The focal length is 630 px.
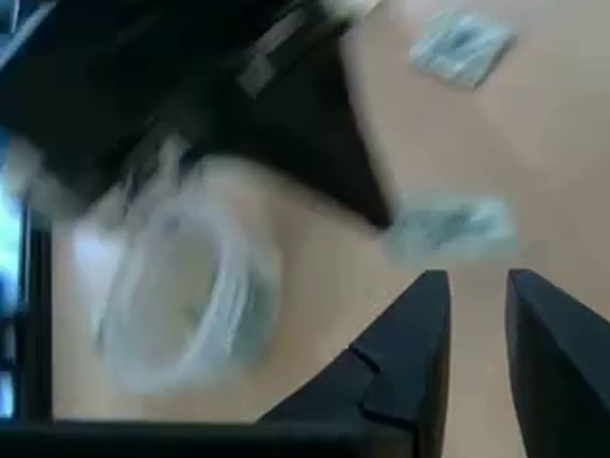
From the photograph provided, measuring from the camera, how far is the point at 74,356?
0.506 metres

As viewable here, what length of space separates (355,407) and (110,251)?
1.610ft

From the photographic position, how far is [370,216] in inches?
9.23

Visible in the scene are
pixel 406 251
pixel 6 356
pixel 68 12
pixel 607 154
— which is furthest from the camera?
pixel 6 356

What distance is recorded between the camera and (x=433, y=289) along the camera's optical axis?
93 millimetres

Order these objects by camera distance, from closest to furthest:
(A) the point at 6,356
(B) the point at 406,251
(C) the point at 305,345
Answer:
(B) the point at 406,251 < (C) the point at 305,345 < (A) the point at 6,356

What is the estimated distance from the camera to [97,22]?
0.146 meters

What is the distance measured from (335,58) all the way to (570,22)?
0.138 meters

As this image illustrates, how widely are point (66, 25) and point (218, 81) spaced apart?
0.065 meters

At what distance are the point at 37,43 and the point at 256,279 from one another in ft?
0.681

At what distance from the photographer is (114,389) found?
449mm

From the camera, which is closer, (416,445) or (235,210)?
(416,445)

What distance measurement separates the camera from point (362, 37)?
387mm

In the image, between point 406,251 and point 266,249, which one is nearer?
point 406,251

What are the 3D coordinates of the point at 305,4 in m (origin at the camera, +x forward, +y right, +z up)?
(0.190, 0.000, 0.069)

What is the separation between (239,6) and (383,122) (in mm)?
174

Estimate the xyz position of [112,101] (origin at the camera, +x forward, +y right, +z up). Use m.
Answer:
(0.160, -0.047, 0.032)

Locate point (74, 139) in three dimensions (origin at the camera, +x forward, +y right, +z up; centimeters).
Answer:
(16.8, -5.8, 2.3)

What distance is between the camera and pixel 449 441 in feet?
0.826

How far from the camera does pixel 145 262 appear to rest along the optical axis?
39.5 centimetres

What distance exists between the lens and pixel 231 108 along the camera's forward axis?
213 millimetres

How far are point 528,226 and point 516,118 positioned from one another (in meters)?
0.056

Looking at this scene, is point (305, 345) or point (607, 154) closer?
point (607, 154)
